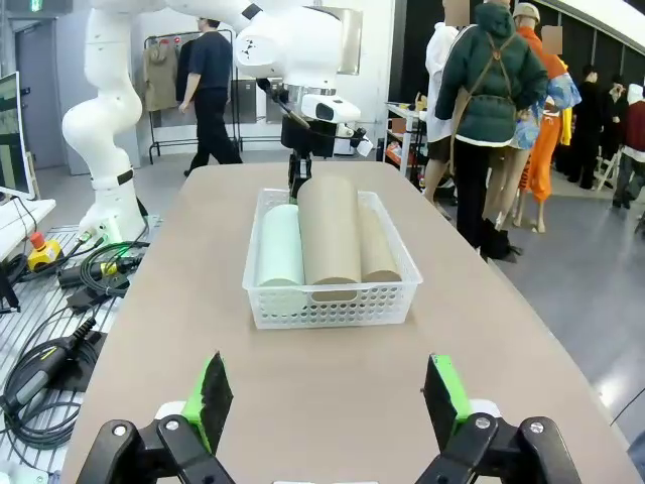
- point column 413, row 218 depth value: 0.74 metres
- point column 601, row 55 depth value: 3.42 metres
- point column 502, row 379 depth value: 0.38 metres
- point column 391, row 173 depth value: 0.98 metres
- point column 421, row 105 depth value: 2.92 metres
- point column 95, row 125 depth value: 0.66 metres
